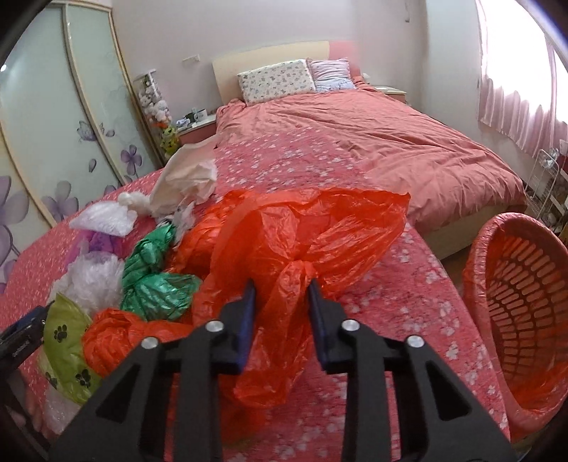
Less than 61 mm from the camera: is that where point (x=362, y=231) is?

No

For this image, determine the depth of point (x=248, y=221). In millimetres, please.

119

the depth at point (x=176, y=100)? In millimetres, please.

1766

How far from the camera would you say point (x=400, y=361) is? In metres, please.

0.061

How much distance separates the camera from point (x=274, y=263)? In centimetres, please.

10.9

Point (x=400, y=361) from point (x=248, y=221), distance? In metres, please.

0.100

